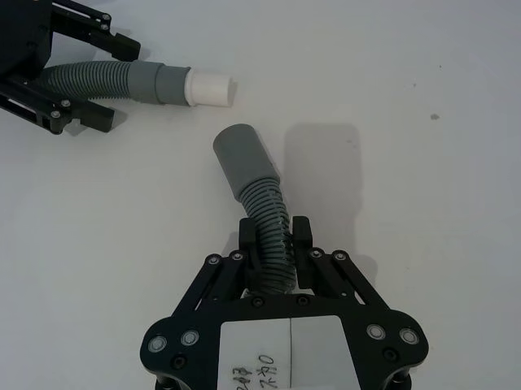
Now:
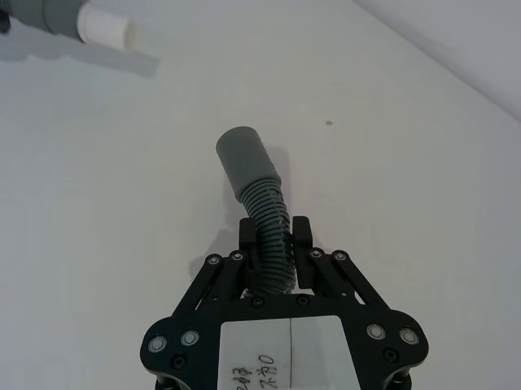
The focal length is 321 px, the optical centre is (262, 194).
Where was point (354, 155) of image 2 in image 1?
[465, 148]
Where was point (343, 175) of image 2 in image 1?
[451, 174]
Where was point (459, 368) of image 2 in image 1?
out of view
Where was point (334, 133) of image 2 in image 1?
[436, 121]
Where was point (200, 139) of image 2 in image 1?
[269, 137]
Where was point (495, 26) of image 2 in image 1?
out of view
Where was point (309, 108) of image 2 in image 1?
[401, 91]
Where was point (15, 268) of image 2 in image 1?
[79, 287]
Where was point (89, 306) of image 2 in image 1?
hidden
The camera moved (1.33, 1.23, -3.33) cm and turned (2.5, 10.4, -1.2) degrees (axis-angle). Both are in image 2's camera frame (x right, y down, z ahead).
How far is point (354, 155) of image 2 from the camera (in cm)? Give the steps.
Match in image 1: (465, 148)
Lens distortion: small
Corrected for the turn = (465, 148) rotated by (-2.5, -10.4, 1.2) degrees = (391, 169)
Shift in x = 391 - 354 = 37 px
Pixels from centre = 391 - 262 = 129 px
Depth = (focal length * move right - pixels from centre * move ahead) / shift = (321 * 1.33 - 129 * (-3.33)) / 37 = (426.93 - (-429.57)) / 37 = 856.5 / 37 = 23.1 cm
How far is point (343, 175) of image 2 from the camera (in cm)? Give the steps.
Match in image 1: (451, 174)
Lens distortion: small
Corrected for the turn = (451, 174) rotated by (-2.5, -10.4, 1.2) degrees = (379, 192)
Shift in x = 379 - 343 = 36 px
Pixels from centre = 379 - 262 = 117 px
Depth = (focal length * move right - pixels from centre * move ahead) / shift = (321 * 1.33 - 117 * (-3.33)) / 36 = (426.93 - (-389.61)) / 36 = 816.54 / 36 = 22.7 cm
